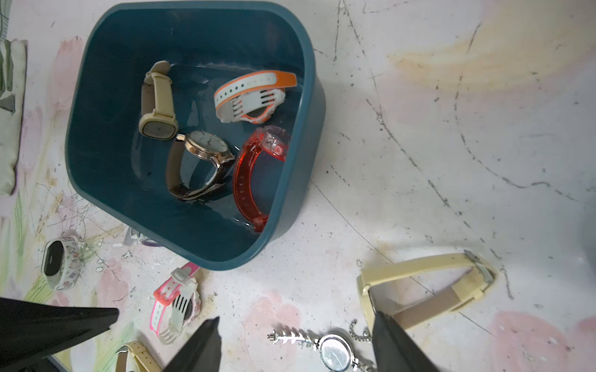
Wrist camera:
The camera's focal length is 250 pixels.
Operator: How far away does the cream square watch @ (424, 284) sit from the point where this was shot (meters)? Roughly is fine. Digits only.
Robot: 0.17
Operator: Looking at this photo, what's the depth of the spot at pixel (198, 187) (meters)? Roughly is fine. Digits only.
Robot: 0.25
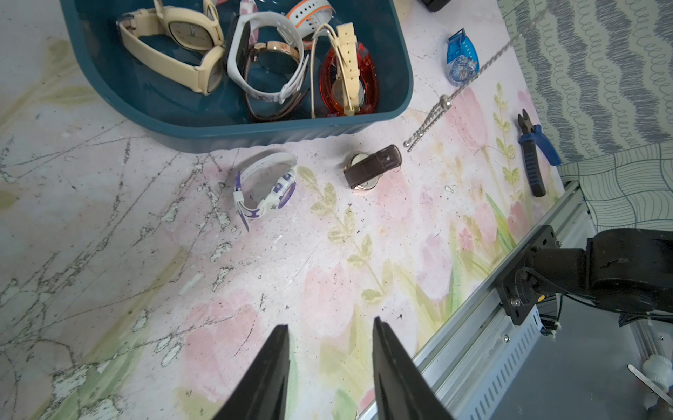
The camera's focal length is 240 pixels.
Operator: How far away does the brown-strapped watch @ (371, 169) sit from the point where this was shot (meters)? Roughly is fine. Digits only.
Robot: 0.23
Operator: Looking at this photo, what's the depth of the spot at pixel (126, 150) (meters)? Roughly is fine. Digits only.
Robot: 0.17
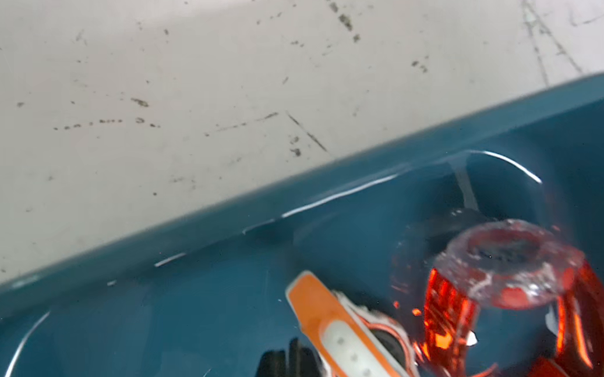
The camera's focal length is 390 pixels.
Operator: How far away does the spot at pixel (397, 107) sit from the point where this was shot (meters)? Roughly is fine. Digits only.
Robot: 0.15
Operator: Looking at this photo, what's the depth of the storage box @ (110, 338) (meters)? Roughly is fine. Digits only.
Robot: 0.14
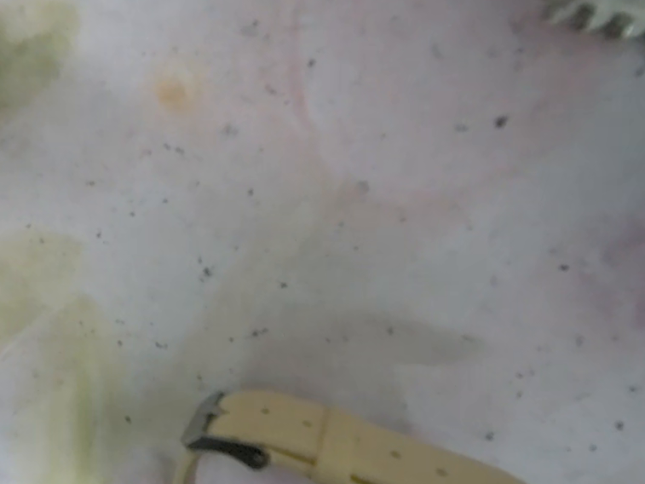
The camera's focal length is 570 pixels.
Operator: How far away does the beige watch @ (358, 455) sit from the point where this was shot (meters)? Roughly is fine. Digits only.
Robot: 0.10
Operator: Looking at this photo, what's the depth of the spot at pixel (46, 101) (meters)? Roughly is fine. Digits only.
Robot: 0.09
